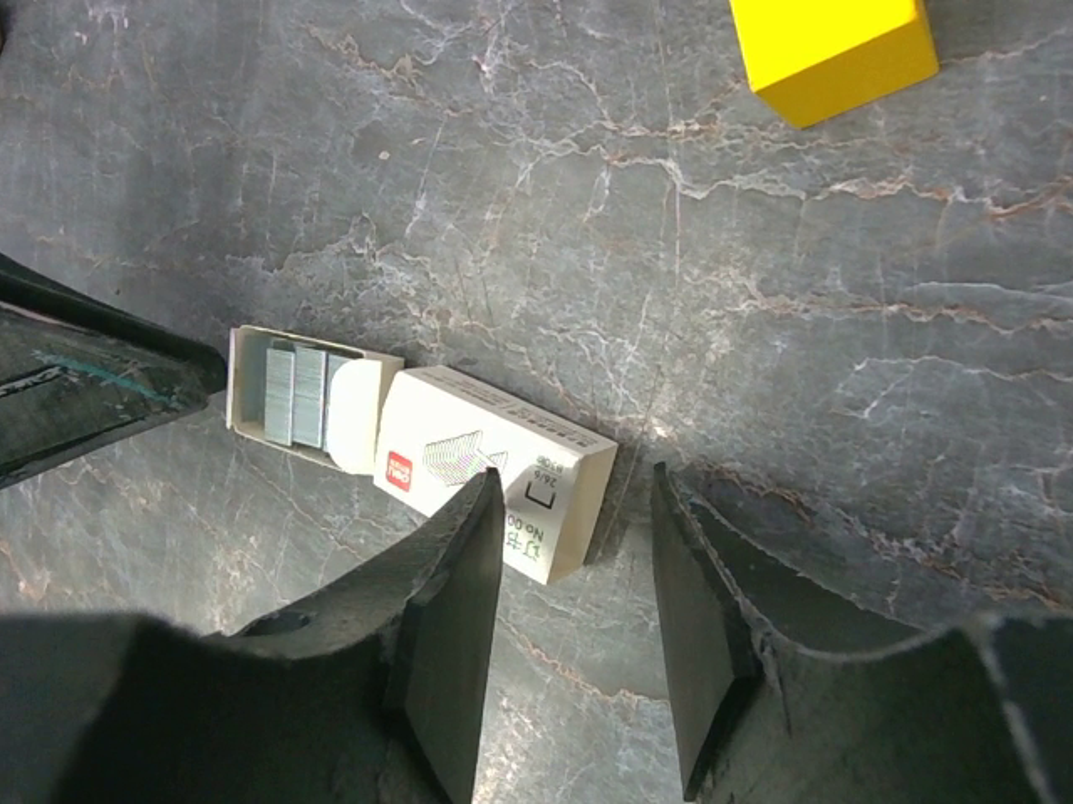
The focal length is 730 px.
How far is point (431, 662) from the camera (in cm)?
7.6
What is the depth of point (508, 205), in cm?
17.1
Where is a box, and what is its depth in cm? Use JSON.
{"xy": [455, 427], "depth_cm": 16.1}
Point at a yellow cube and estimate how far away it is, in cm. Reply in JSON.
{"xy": [835, 51], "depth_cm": 10.7}
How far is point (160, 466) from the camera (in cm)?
26.3
